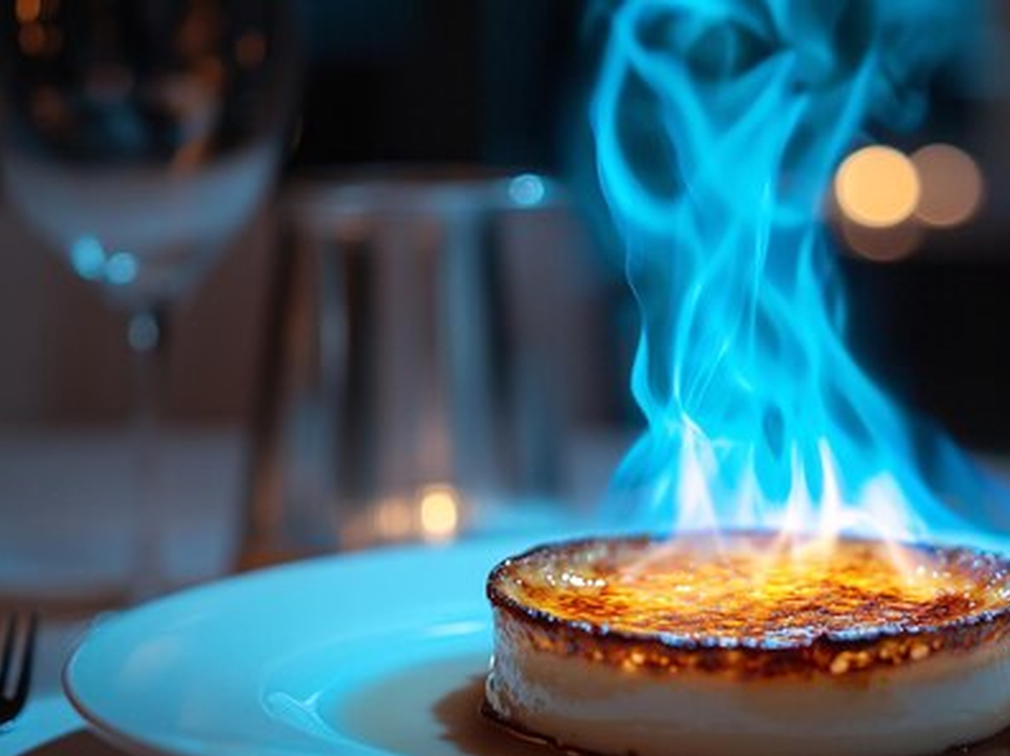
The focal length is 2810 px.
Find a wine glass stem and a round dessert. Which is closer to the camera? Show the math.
Wine glass stem: pixel (146, 444), depth ≈ 78.1 cm
Round dessert: pixel (761, 650), depth ≈ 50.3 cm
Compare the depths: 50.3 < 78.1
Closer: round dessert
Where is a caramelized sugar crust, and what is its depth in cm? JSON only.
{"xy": [759, 604], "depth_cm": 56.1}
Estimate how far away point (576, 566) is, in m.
0.594
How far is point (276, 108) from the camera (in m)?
0.778
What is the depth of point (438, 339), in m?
0.803
